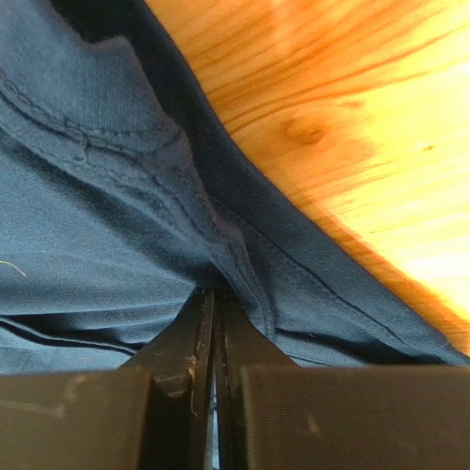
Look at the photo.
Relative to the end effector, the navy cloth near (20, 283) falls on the left.
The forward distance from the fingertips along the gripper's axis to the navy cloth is 19 mm.
